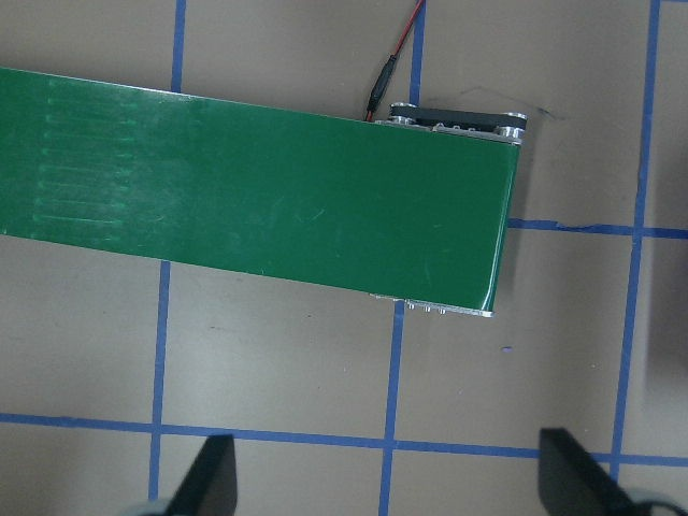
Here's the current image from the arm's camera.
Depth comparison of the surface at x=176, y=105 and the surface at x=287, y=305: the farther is the surface at x=287, y=305.
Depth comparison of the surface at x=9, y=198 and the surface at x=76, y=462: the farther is the surface at x=76, y=462.
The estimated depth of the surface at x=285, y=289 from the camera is 0.52 m.
